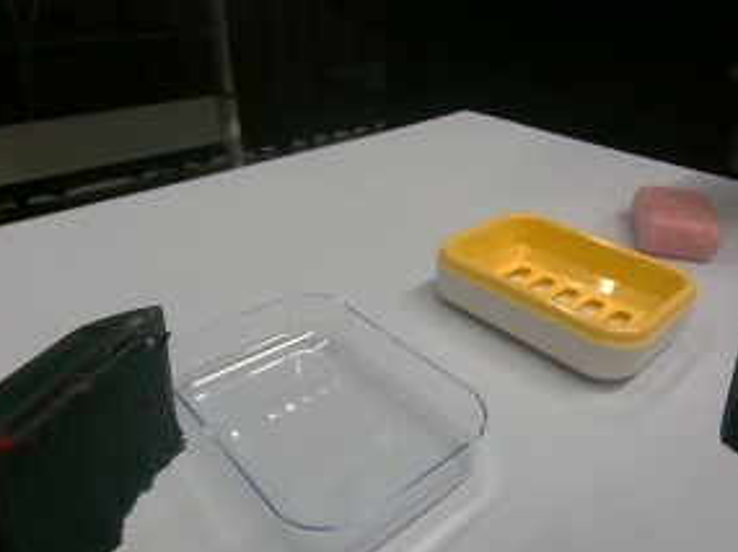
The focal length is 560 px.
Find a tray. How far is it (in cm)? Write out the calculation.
Position in the image: (345, 423)
Edges: (239, 469), (410, 347)
Size in the image = sqrt((410 - 239)^2 + (469 - 347)^2) = 210 px
Actual size ≈ 9.2 cm
Depth = focal length * actual size / size in the image = 560 * 9.2 / 210 = 24.5 cm
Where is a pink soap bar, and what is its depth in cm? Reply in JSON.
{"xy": [677, 226], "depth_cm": 39.5}
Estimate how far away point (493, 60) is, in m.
1.060
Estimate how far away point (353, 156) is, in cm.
58.2
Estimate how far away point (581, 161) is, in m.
0.593
